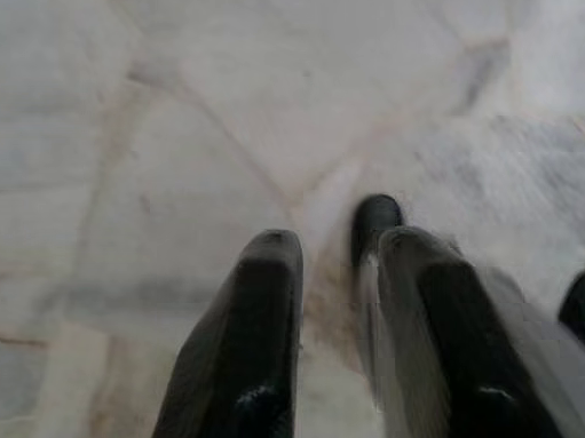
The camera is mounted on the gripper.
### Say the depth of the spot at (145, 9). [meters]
0.633 meters

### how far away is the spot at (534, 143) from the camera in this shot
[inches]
23.9 inches

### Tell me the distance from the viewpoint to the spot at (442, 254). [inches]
3.1 inches

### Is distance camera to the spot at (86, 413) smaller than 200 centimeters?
yes

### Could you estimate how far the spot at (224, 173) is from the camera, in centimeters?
63.3 centimeters

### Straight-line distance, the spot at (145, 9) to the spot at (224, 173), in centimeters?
24.9 centimeters

